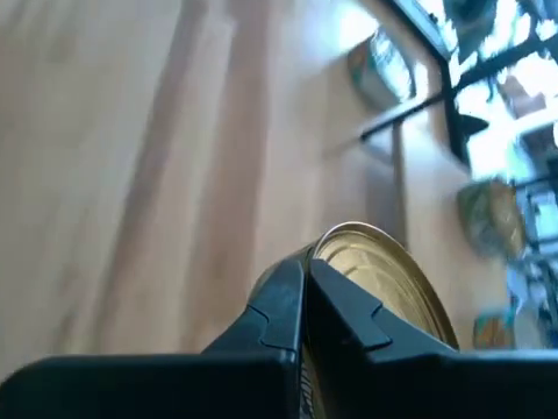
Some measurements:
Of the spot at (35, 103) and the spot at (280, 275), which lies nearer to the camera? the spot at (280, 275)
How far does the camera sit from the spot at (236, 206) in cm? 25.1 cm
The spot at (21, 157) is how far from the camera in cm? 17.2 cm
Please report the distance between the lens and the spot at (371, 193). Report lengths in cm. 36.8 cm
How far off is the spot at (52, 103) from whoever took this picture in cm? 18.8 cm
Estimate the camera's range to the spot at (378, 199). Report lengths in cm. 37.4 cm
